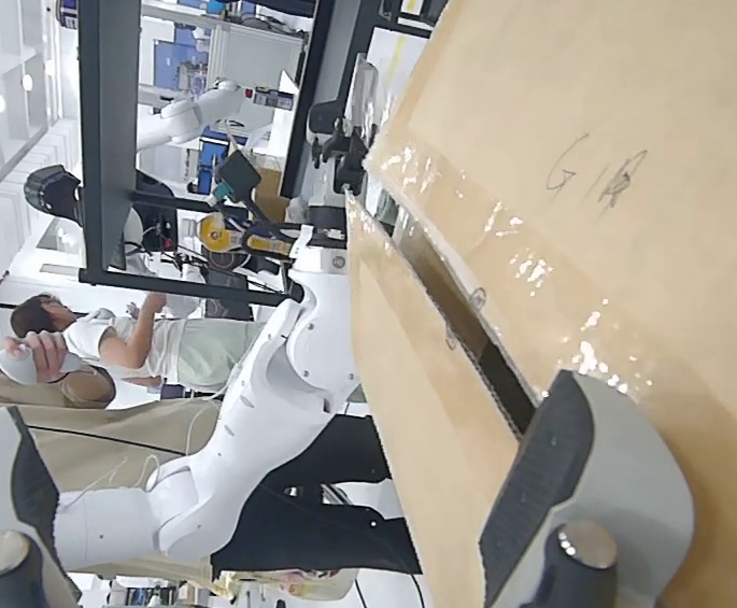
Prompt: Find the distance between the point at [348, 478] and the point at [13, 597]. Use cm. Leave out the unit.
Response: 104.9

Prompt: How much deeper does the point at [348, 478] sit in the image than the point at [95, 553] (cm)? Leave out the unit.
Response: 51.1

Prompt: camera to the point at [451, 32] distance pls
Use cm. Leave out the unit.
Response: 26.2

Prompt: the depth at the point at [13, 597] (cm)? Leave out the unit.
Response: 6.3

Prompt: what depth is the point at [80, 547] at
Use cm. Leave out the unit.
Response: 53.9

